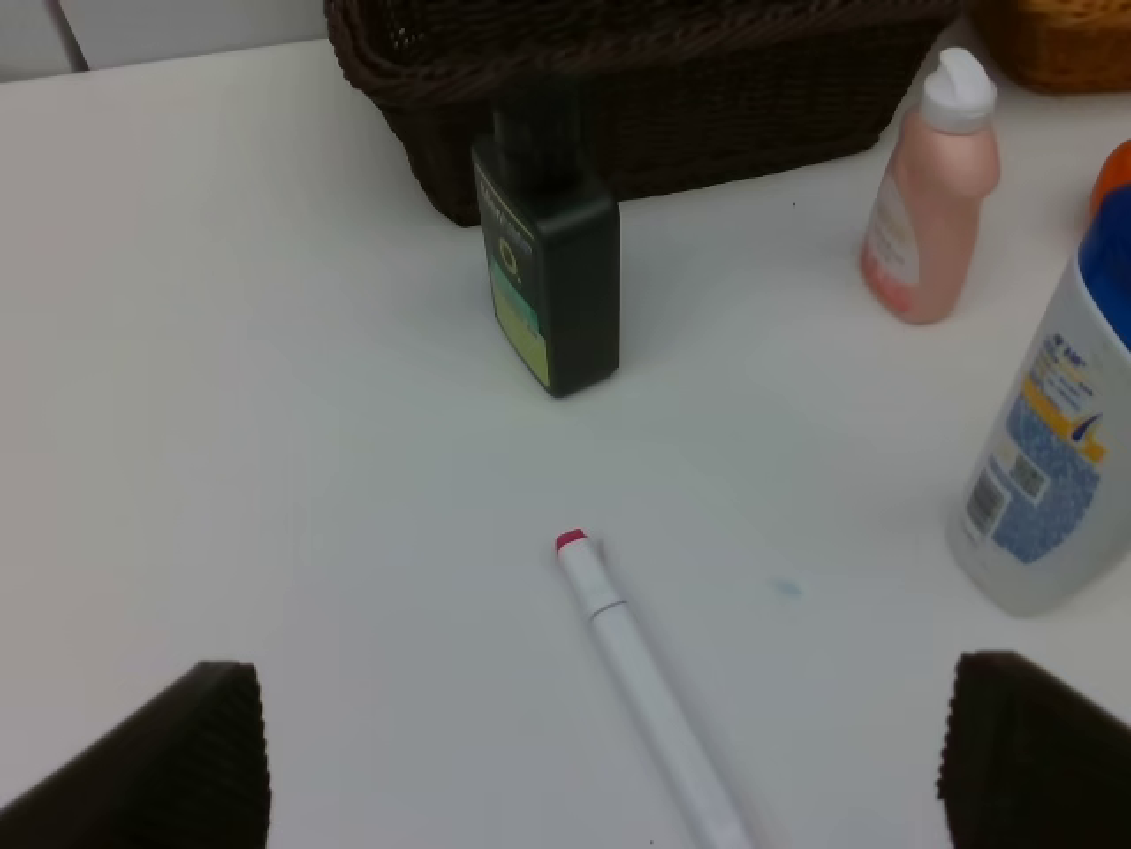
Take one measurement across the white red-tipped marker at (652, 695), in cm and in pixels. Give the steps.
True span ≈ 1.7 cm
Edge pixels: (630, 707), (671, 686)
Span in the image = sqrt((671 - 630)^2 + (707 - 686)^2) = 46 px
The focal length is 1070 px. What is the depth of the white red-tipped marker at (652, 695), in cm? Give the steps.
Depth = focal length * true span / span in the image = 1070 * 1.7 / 46 = 39.5 cm
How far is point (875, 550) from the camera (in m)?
0.431
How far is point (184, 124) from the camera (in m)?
0.596
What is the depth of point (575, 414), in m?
0.475
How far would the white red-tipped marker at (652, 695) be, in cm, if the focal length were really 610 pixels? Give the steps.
Depth = focal length * true span / span in the image = 610 * 1.7 / 46 = 22.5 cm
